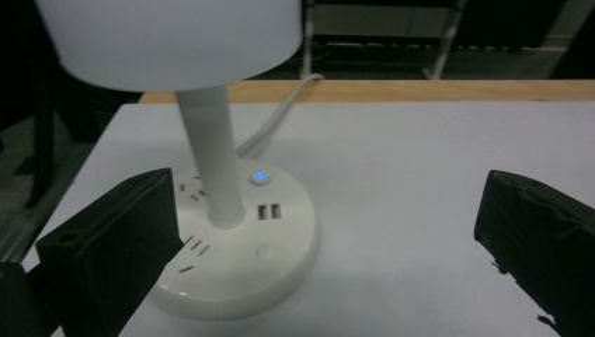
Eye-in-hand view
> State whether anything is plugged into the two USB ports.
Nothing is plugged in; both USB ports are empty.
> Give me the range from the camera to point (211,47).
88 mm
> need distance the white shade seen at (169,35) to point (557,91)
518 mm
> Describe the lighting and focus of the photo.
The photo is dimly lit and slightly blurry.
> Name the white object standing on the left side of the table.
a table lamp
